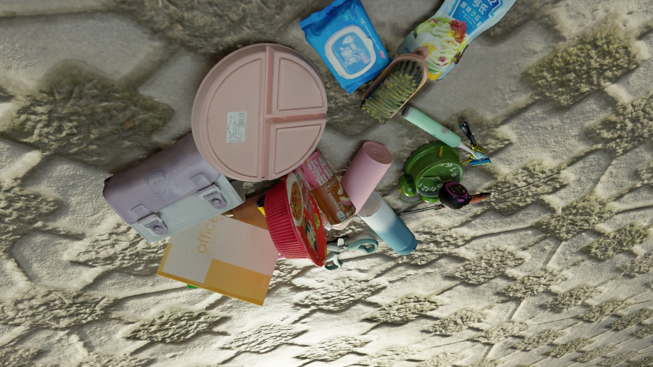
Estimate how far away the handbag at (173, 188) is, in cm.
81.1
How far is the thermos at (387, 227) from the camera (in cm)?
105.3
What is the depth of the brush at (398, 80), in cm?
74.1
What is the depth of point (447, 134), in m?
0.886
